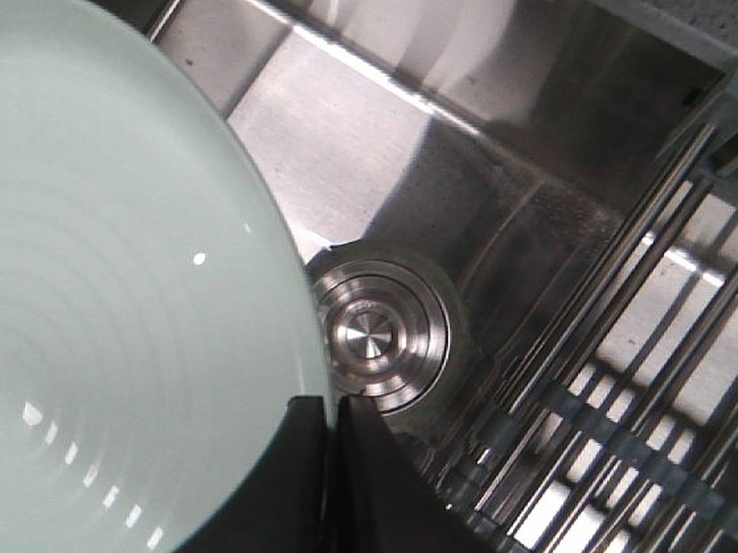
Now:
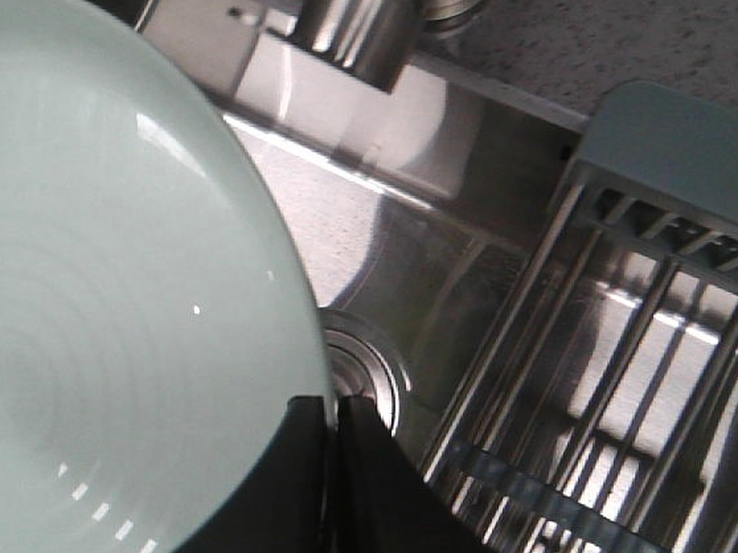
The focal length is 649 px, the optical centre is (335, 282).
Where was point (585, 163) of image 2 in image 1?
[728, 99]
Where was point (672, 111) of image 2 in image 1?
out of view
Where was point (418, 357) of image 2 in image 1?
[473, 299]
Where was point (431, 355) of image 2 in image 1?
[485, 299]
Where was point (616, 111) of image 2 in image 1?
out of view
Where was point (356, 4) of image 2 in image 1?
out of view
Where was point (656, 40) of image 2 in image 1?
out of view
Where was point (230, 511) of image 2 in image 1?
on the gripper
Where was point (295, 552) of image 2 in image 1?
on the gripper
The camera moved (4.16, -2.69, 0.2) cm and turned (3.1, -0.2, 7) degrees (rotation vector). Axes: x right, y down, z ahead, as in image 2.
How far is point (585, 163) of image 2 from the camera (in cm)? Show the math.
In image 1: (728, 99)
Lens distortion: small
Without the rotation = (728, 99) rotated by (-3.1, 0.2, -7) degrees = (702, 90)
Parallax in x = 702 - 585 = 117 px
Pixels from centre = 702 - 335 = 367 px
Depth = (focal length · move right - pixels from centre · move ahead) / parallax = (649 · 4.16 - 367 · 0.2) / 117 = (2699.84 - 73.4) / 117 = 2626.44 / 117 = 22.4 cm
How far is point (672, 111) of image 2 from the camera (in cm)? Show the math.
In image 1: out of view, so can't triangulate
Depth ≈ 22.8 cm
